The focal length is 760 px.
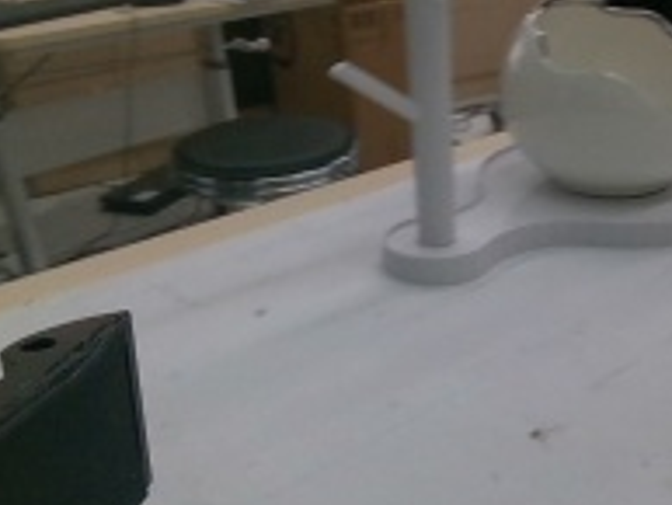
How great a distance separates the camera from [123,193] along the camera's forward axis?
8.002ft

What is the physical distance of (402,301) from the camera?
1.211 ft

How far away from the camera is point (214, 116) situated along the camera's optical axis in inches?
83.19

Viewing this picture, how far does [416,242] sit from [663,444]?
0.590ft

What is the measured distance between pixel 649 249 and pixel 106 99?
1.738 meters

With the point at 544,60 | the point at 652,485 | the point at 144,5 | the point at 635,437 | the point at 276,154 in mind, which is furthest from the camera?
the point at 144,5

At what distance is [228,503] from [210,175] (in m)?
1.021

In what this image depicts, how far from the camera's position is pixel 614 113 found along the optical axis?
0.389 meters

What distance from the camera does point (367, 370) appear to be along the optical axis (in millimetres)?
317

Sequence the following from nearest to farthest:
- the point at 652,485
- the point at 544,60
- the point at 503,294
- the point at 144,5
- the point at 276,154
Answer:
the point at 652,485
the point at 503,294
the point at 544,60
the point at 276,154
the point at 144,5

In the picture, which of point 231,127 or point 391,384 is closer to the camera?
point 391,384

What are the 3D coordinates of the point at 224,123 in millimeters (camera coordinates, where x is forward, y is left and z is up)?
(1454, 199, 236)

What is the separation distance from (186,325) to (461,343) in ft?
0.432

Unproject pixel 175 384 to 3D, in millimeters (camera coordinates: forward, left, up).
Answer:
(324, 66, -56)

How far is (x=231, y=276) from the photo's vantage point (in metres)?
0.414

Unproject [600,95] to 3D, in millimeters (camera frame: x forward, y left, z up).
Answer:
(387, -139, 82)

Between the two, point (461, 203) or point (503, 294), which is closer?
point (503, 294)

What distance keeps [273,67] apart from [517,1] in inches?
44.93

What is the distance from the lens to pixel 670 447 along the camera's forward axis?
25.2 centimetres

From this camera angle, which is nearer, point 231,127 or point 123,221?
point 231,127

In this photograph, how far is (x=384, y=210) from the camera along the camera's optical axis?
477 mm

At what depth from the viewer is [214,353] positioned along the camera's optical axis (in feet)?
1.129

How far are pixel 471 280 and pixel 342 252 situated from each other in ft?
0.266
